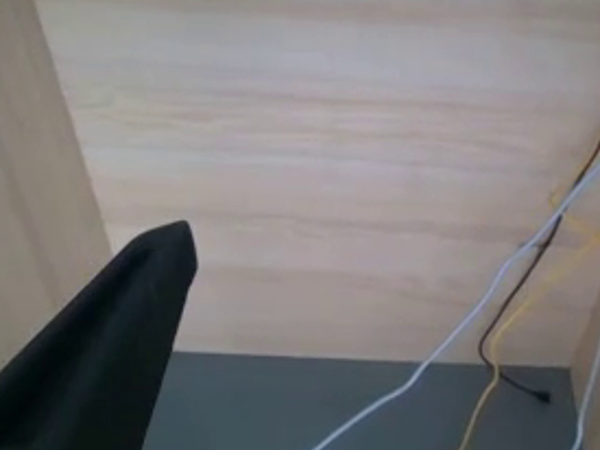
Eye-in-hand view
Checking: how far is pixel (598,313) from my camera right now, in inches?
42.4 in from the camera.
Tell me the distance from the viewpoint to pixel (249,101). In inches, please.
The depth is 37.1 in.
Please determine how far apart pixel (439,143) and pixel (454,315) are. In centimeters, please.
About 33.5 cm.
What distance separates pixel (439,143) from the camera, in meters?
Looks like 0.946 m.
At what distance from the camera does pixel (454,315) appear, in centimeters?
Pixel (454,315) sits about 115.4 cm away.
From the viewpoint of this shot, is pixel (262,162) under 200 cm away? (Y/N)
Y
